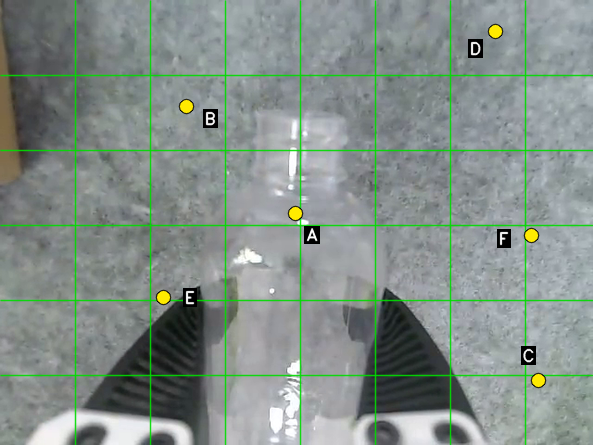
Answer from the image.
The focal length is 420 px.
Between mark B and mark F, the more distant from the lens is mark F.
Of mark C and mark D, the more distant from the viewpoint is mark C.
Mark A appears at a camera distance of 141 millimetres.
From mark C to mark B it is 198 millimetres.
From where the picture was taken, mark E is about 159 millimetres away.
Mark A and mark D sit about 105 millimetres from each other.
